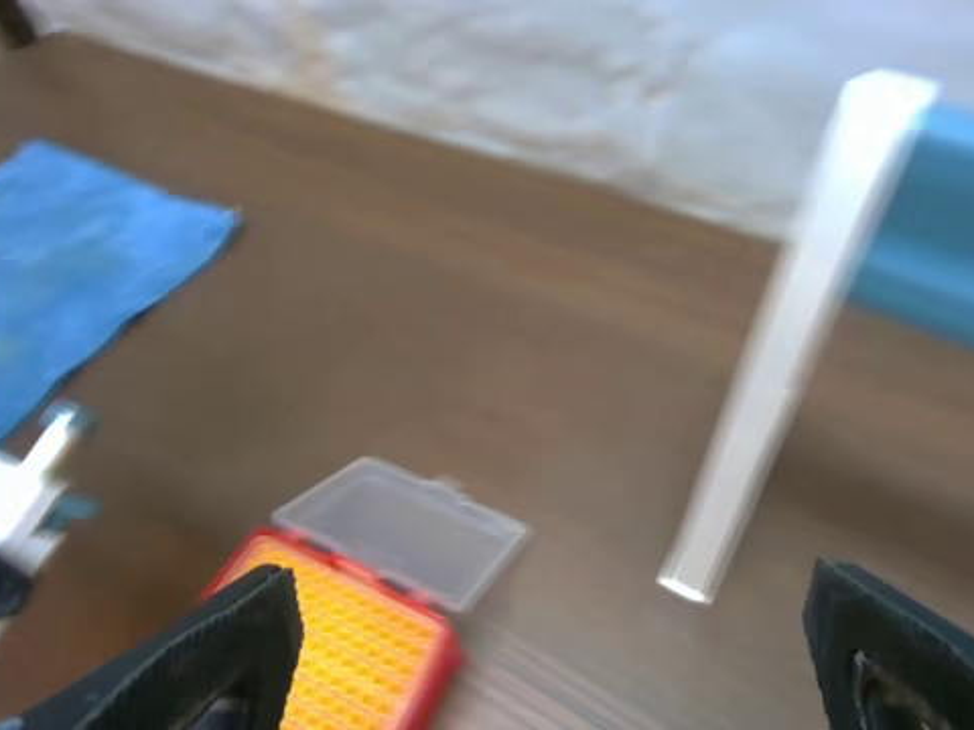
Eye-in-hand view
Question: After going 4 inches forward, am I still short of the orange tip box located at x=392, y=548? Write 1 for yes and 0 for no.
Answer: 1

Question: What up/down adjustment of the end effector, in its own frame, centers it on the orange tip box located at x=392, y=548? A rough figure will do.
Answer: Go 9 inches down.

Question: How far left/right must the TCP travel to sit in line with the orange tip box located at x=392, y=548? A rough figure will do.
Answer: Best guess: 4 inches left.

